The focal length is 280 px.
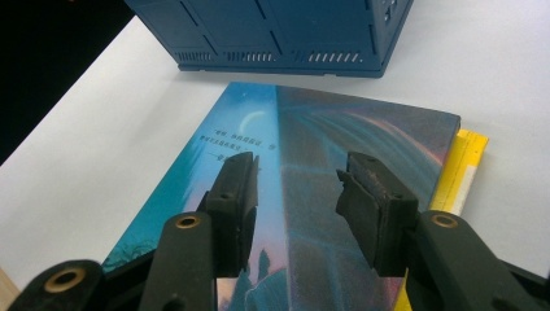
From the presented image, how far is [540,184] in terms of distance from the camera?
0.464 feet

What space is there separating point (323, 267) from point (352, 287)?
0.048 feet

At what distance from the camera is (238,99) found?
0.22 m

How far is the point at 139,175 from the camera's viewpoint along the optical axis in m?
0.28

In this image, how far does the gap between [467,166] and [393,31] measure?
0.13 meters

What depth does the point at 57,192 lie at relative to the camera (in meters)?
0.32

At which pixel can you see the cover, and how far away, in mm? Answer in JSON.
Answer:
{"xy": [305, 130], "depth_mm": 174}

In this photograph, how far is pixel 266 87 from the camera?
0.21 meters

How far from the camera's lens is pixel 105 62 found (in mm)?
474

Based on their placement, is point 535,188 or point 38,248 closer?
point 535,188

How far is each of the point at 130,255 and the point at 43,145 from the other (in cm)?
33.5

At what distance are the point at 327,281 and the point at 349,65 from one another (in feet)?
0.54

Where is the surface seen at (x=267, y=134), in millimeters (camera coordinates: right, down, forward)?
(-4, -14, 185)

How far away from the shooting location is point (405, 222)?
7.3cm

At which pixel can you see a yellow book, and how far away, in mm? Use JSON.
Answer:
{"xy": [463, 169], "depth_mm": 146}

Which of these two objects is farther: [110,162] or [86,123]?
[86,123]

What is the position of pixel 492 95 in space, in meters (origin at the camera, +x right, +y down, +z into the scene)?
(0.137, -0.038, 0.176)

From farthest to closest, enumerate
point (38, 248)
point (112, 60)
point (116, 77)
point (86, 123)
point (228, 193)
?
point (112, 60), point (116, 77), point (86, 123), point (38, 248), point (228, 193)

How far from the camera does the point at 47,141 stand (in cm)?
40.2
